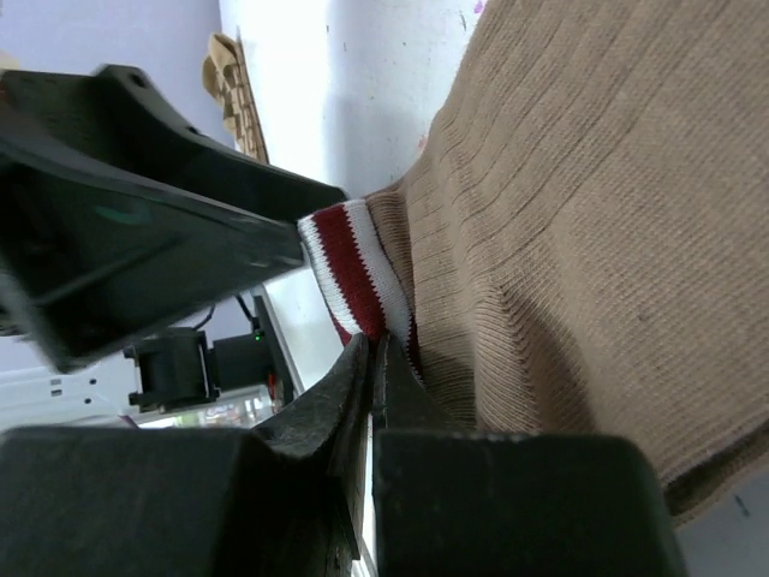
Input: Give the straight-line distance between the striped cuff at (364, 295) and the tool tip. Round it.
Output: roughly 2 centimeters
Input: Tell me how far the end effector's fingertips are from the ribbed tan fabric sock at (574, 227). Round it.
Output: roughly 8 centimeters
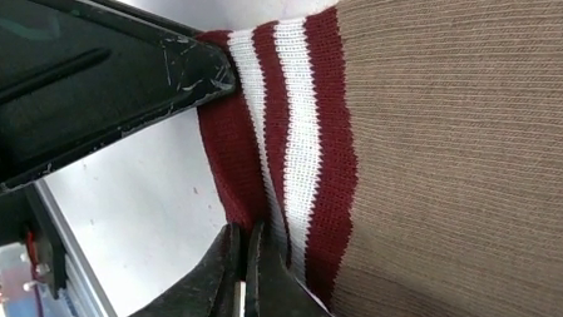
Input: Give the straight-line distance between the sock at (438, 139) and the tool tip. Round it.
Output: roughly 7 centimeters
